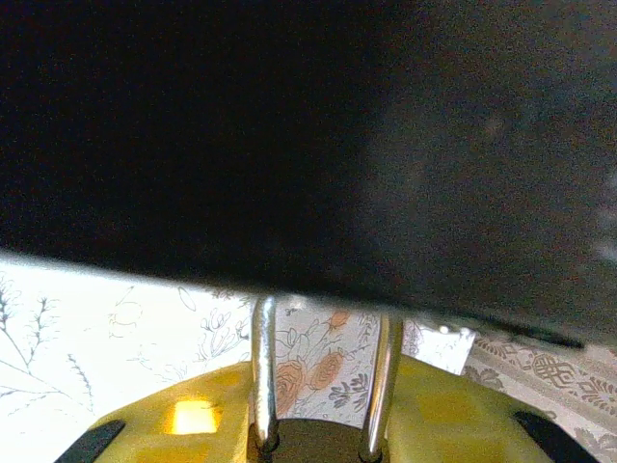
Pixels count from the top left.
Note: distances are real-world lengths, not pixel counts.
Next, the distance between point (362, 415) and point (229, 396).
The Euclidean distance from point (362, 415) to point (229, 396) measures 10.3 inches.

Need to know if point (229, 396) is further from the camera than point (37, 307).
No.

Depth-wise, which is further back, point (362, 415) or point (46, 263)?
Looking at point (362, 415) and point (46, 263), the one further back is point (362, 415).

